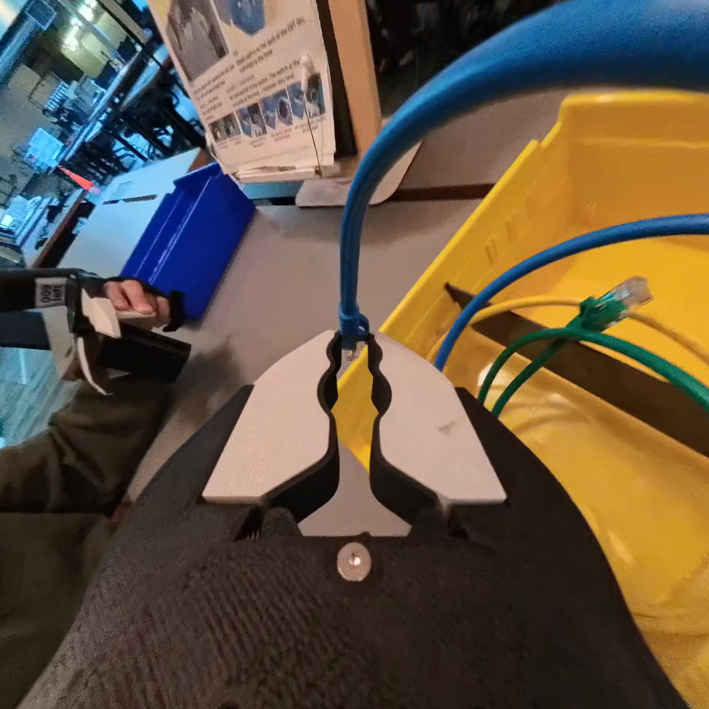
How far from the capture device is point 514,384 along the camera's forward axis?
200 millimetres

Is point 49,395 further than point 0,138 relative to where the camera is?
No

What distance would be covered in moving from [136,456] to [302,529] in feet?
1.22

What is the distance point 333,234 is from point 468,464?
44.0 centimetres

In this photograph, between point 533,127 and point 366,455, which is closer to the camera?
point 366,455

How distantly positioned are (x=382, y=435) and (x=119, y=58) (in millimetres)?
6795

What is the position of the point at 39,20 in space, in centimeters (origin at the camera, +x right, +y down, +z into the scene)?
(-433.9, -459.3, 409.5)

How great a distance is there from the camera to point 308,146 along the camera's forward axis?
0.33m

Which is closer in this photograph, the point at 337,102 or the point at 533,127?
the point at 337,102

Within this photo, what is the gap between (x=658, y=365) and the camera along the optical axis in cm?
10.8

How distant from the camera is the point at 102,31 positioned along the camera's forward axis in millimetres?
4331

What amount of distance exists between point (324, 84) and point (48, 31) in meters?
7.17

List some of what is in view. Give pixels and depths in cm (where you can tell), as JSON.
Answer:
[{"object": "blue bin", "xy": [188, 246], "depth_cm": 53.1}, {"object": "thin yellow cord", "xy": [528, 302]}, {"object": "yellow bin", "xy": [575, 184], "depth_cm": 23.6}, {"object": "blue ethernet cord", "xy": [351, 265]}, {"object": "green cord", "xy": [599, 338]}]

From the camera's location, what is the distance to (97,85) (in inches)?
176.31

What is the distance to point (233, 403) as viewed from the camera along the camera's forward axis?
8.8 cm

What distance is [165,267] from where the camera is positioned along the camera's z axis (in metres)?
0.51

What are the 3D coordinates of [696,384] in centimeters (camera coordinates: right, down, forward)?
(11.2, 1.0, 9.7)

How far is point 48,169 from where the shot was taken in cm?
463.3
